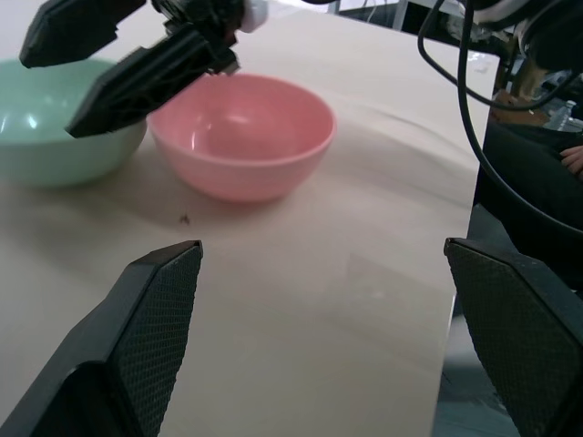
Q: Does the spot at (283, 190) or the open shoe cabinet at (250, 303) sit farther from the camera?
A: I can't spot any open shoe cabinet.
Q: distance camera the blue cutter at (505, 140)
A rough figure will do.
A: This photo doesn't show any blue cutter.
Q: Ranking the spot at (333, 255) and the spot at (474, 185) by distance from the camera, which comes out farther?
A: The spot at (474, 185) is the farther one.
